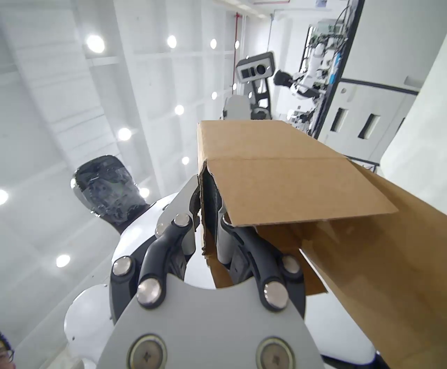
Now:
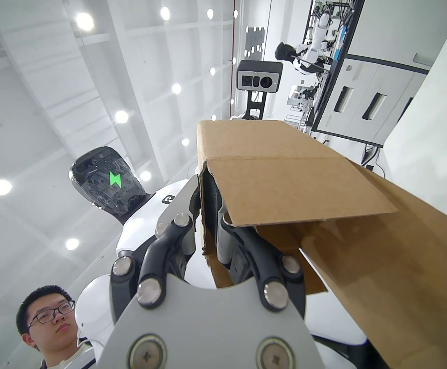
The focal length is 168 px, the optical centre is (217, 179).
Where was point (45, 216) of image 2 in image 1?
[38, 230]
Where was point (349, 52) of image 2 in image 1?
[343, 76]
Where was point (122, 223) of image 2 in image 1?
[120, 232]
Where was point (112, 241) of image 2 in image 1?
[105, 259]
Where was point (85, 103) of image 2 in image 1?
[90, 120]
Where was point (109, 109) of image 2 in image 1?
[113, 126]
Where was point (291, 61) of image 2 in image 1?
[288, 87]
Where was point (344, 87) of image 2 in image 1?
[339, 108]
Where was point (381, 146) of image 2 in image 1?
[377, 164]
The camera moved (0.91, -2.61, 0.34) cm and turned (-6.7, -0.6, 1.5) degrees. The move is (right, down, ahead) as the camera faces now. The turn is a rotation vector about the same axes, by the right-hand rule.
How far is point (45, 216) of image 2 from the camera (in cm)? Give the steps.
Same point in image 1: (38, 230)
Lens distortion: too large to triangulate
Estimated depth ≈ 270.5 cm
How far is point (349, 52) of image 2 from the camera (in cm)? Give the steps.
Same point in image 1: (343, 76)
Lens distortion: too large to triangulate
Estimated depth ≈ 60.5 cm
